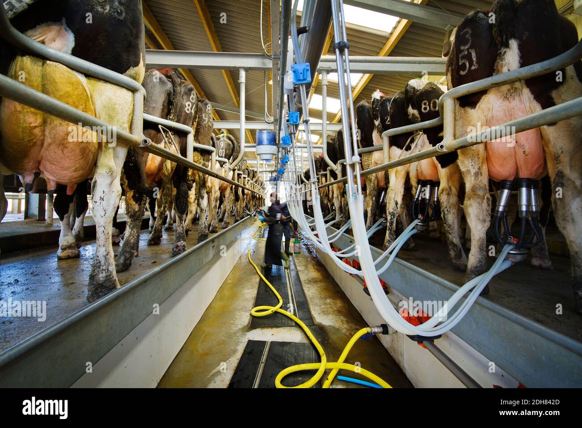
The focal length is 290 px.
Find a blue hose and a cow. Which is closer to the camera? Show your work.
Blue hose: at (359, 382), depth ~ 155.6 cm
Cow: at (422, 170), depth ~ 213.2 cm
Comparison: 155.6 < 213.2
Closer to the camera: blue hose
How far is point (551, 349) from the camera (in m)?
0.878
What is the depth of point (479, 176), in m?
1.419
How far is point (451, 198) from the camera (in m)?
1.814
